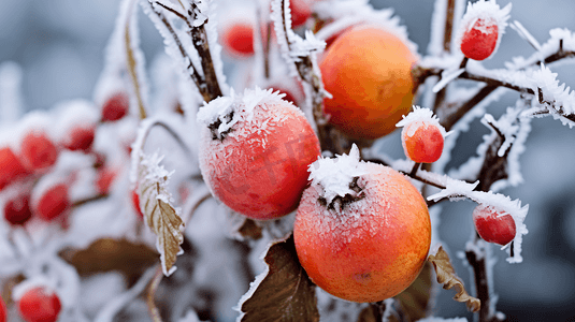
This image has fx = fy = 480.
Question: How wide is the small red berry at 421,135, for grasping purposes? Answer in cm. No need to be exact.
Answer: The small red berry at 421,135: about 1 centimeter.

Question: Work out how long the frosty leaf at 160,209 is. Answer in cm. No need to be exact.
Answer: 3 centimeters or so.

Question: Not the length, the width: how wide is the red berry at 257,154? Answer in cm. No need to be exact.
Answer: About 3 centimeters, judging by the image.

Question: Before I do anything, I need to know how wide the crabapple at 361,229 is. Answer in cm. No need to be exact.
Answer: It measures about 3 centimeters.

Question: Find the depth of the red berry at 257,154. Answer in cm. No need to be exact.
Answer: 10 centimeters from the camera.

